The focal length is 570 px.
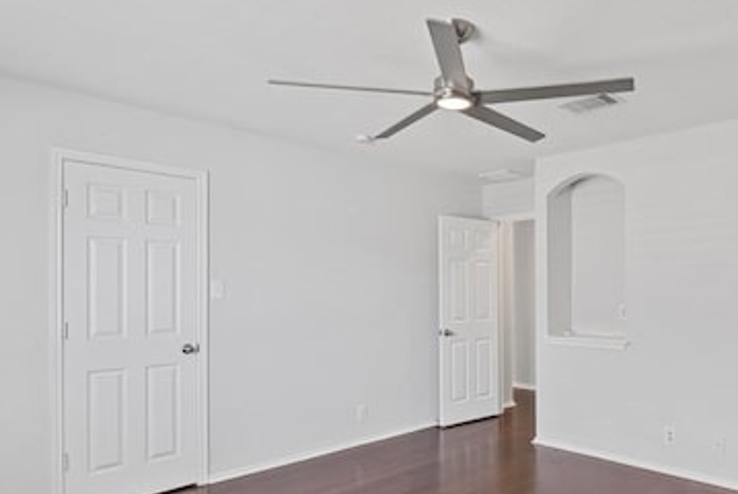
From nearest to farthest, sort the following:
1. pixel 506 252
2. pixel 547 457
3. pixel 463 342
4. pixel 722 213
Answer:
pixel 722 213 < pixel 547 457 < pixel 463 342 < pixel 506 252

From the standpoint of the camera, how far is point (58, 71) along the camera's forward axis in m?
3.59

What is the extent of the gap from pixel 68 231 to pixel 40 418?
1110 mm

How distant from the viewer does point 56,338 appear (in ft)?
12.4

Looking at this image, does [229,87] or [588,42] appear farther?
[229,87]

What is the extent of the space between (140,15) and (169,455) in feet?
9.13

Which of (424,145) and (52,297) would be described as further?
(424,145)

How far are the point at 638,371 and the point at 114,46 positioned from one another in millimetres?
3897

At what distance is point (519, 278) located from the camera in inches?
300

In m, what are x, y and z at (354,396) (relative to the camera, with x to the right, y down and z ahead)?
(-0.09, 1.31, 5.05)

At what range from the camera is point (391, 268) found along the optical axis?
5405mm

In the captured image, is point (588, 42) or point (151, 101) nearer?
point (588, 42)

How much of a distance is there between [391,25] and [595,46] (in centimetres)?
97

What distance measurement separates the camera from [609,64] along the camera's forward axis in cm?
288

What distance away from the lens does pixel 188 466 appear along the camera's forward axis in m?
4.20

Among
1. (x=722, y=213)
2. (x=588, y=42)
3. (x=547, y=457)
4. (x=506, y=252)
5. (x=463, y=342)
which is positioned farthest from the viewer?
(x=506, y=252)

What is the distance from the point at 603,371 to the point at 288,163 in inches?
119

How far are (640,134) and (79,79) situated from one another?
364cm

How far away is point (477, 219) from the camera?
6.02m

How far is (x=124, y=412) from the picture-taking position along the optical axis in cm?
400

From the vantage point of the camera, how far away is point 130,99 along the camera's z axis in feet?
13.2

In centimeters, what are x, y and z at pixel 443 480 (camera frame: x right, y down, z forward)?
(54, 167, 397)

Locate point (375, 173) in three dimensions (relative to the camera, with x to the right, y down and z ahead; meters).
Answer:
(0.10, -0.65, 5.34)
